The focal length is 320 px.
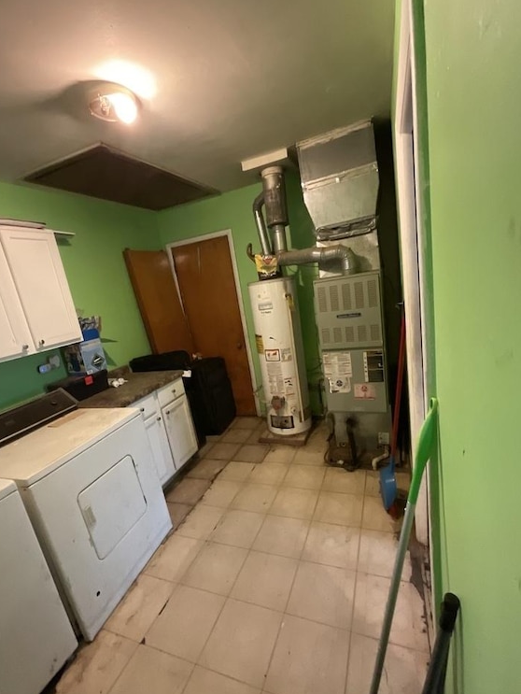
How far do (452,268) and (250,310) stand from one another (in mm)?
2919

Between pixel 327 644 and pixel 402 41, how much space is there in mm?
2216

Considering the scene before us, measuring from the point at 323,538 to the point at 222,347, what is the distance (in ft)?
7.40

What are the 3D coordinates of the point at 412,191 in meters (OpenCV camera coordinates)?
(0.69, -0.70, 1.48)

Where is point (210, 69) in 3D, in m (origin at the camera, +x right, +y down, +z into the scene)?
(-0.23, -1.25, 1.48)

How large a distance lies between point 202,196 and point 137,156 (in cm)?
107

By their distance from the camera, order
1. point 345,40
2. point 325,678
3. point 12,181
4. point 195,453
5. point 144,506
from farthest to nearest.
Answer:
point 195,453 > point 12,181 > point 144,506 > point 345,40 > point 325,678

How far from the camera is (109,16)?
1.14m

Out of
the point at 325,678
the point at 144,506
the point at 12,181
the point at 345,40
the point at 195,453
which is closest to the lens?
the point at 325,678

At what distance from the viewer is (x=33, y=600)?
1.25 metres

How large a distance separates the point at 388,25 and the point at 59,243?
2.46 m

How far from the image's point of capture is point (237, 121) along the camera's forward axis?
195 centimetres

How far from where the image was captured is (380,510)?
1982 millimetres

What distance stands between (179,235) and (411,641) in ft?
11.9

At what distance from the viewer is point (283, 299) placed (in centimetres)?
275

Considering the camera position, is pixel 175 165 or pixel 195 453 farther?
pixel 195 453

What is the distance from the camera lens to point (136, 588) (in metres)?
1.69

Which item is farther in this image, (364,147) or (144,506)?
(364,147)

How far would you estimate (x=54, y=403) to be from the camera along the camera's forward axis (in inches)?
82.5

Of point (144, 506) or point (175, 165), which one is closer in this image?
point (144, 506)

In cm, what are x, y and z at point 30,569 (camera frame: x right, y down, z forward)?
(-95, 92, 125)

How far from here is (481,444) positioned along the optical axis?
0.44 meters

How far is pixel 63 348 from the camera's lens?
243cm
